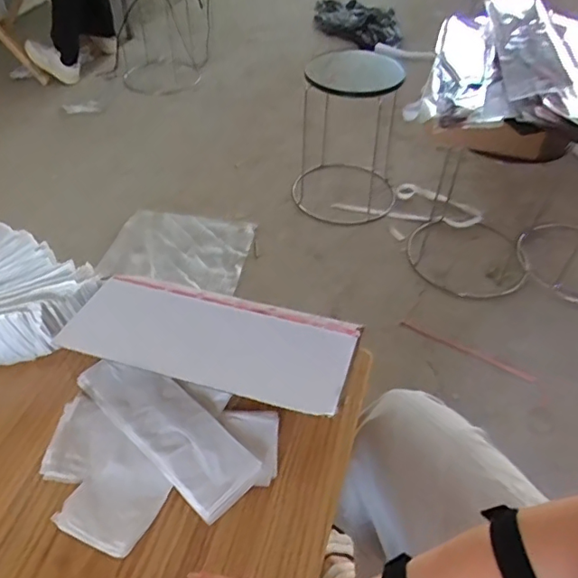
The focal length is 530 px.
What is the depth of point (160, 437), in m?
0.62
